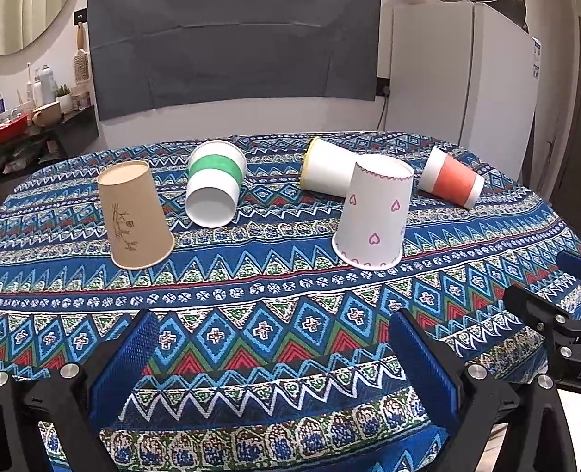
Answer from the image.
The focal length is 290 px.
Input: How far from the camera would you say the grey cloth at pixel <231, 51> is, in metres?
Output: 0.864
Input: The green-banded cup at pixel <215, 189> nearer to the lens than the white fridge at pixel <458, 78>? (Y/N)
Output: Y.
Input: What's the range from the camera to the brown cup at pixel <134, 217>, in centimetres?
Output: 21.7
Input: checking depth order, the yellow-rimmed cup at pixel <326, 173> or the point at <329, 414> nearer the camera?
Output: point at <329, 414>
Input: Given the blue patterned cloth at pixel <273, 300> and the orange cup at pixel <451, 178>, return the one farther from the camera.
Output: orange cup
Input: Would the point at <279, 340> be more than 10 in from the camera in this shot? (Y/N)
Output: N.
